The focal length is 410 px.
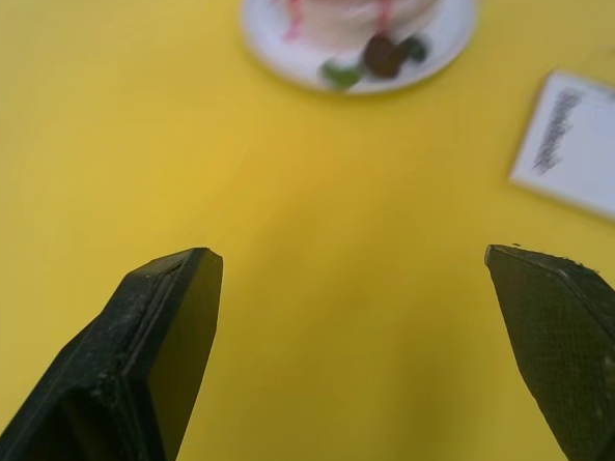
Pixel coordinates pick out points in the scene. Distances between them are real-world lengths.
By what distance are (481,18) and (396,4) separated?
0.253ft

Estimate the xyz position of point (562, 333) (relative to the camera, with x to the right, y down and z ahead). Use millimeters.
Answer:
(45, 18, 70)

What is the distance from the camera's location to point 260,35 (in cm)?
19.6

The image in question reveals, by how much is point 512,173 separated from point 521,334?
0.345ft

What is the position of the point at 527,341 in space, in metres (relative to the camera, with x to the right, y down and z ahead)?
(0.045, 0.023, 0.083)

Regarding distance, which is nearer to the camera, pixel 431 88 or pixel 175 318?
pixel 175 318

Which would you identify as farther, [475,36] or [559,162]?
[475,36]

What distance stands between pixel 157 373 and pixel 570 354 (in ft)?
0.221

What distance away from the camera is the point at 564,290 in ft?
0.231

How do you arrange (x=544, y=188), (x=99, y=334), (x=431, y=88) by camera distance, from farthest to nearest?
1. (x=431, y=88)
2. (x=544, y=188)
3. (x=99, y=334)

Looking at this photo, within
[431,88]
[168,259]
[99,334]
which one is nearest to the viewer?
[99,334]

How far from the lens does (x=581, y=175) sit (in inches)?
6.59

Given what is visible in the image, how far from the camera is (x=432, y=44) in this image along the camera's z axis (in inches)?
7.79

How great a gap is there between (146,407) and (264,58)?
17.4 cm

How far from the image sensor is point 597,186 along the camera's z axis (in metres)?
0.165

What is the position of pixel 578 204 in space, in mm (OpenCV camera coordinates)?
(111, -11, 164)

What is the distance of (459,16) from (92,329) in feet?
0.718

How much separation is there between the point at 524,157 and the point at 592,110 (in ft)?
0.152

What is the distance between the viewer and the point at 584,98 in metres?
0.185

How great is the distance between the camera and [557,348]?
7.2cm

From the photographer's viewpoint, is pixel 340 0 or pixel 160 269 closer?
pixel 160 269

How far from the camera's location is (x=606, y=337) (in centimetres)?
6.0

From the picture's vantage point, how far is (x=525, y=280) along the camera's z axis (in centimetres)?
8.4
